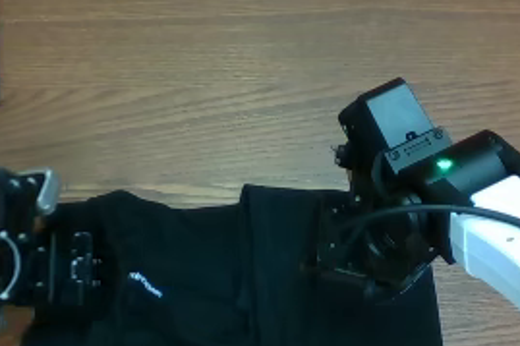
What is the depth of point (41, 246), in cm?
79.9
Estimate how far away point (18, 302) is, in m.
0.802
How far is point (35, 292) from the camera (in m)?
0.793
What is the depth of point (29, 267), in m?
0.801
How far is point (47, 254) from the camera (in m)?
0.794
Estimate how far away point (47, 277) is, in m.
0.789
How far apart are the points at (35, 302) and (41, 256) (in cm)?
4.2
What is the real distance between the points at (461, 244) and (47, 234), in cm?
38.7
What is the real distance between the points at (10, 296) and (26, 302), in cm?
1.5
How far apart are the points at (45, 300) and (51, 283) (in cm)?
1.6
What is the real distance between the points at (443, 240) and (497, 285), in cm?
4.7
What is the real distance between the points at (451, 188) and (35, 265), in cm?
39.5
